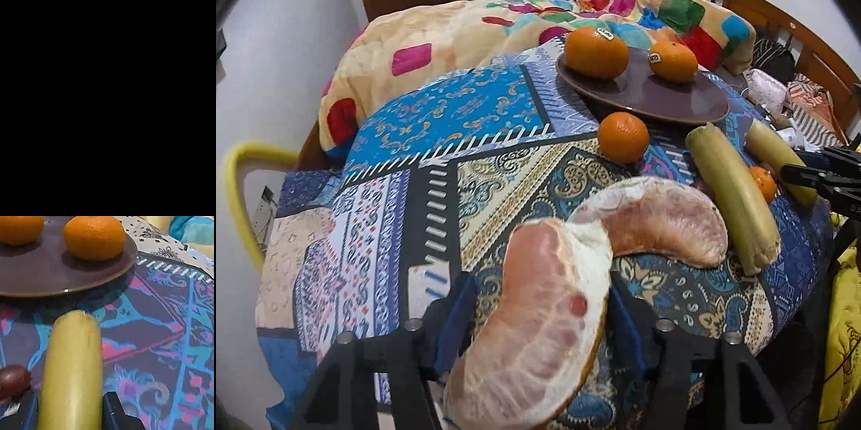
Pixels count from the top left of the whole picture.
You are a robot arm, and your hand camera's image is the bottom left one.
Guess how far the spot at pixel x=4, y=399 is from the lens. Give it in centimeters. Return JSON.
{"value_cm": 12.7}
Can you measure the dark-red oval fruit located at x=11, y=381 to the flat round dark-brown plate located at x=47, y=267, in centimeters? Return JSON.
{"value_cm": 13.8}
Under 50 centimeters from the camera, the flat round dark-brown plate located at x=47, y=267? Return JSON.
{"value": true}
